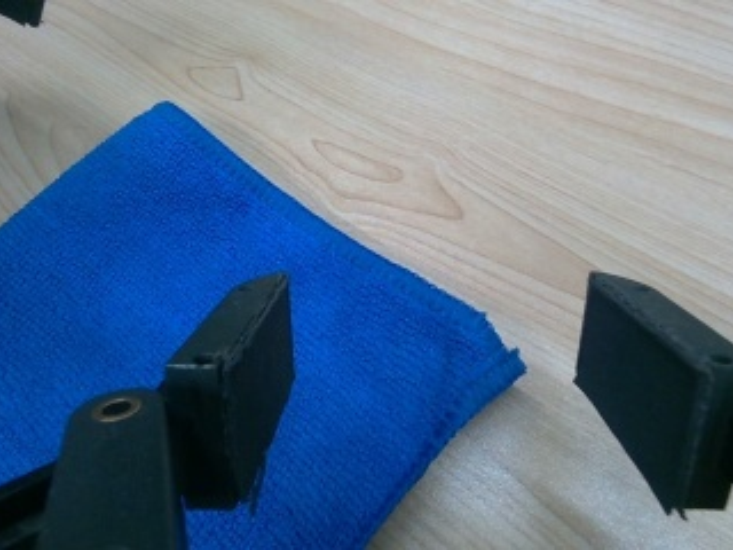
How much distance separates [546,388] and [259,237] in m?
0.093

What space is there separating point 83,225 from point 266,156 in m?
0.062

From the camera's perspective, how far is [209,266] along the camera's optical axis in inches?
5.89

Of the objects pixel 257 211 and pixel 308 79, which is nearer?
pixel 257 211

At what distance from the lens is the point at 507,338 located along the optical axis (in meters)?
0.139

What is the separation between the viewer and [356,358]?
130mm

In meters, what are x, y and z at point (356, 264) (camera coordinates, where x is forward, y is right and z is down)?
(0.142, -0.003, -0.003)

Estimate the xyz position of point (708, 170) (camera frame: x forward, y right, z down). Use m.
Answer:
(0.156, 0.112, -0.034)

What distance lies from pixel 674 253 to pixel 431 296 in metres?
0.079

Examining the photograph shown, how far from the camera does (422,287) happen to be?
5.13 inches

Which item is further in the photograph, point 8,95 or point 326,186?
point 8,95

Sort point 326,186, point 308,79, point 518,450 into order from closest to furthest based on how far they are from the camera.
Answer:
point 518,450, point 326,186, point 308,79

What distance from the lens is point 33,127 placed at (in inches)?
7.89

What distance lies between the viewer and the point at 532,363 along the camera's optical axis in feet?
0.441

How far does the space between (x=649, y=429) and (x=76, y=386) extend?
0.129m

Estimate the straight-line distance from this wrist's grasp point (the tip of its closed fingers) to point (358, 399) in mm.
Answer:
30

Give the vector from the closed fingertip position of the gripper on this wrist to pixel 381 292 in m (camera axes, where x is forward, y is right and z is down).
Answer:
(0.024, -0.011, -0.004)

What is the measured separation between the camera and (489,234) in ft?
0.507

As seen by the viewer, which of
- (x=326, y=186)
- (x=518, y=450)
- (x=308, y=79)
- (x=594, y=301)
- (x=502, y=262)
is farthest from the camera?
(x=308, y=79)

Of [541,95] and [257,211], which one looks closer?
[257,211]

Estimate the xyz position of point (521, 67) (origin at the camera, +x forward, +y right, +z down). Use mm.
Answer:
(186, 59, -79)

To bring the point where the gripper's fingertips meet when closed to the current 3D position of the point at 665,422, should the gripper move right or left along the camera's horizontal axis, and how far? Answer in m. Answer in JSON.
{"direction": "right", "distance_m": 0.030}

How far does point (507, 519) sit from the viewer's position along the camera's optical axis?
0.387 feet

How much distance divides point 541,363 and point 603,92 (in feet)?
0.351

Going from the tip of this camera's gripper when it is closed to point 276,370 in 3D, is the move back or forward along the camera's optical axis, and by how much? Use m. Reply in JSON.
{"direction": "back", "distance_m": 0.024}

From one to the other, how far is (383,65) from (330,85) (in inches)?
0.88

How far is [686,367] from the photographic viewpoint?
6.7 centimetres
